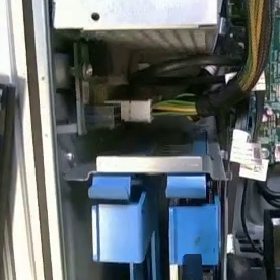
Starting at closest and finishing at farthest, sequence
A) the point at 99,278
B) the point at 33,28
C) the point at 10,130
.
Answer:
the point at 33,28 → the point at 99,278 → the point at 10,130

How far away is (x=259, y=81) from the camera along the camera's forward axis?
0.780 ft

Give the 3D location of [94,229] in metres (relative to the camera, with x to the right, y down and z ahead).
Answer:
(-0.019, 0.039, 0.174)

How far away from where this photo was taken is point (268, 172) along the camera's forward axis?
30.3 cm

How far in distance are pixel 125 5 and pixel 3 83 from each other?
222mm

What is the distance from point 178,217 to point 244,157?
0.085 m

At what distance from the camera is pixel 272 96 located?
288 millimetres

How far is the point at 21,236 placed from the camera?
1.199 ft

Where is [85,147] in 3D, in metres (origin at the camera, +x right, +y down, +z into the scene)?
(-0.025, 0.004, 0.194)

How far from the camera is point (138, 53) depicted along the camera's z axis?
0.758 feet

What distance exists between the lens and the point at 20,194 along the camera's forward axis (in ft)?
1.176

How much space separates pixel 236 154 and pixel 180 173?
0.081 meters

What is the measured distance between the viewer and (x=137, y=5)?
0.151 m

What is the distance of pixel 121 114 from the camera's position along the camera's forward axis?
0.659 feet

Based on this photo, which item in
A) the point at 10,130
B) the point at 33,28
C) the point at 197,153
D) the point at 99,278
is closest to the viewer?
the point at 33,28

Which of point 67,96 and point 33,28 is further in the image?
point 67,96

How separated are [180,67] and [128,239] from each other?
9.6cm

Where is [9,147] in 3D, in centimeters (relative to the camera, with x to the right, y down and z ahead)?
(-10.6, 0.6, 34.3)

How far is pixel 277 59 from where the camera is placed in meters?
0.284

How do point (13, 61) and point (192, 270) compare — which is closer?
point (192, 270)

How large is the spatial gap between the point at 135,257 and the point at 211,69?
0.166 m

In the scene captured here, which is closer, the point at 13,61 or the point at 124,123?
the point at 124,123

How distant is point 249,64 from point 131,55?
0.067m
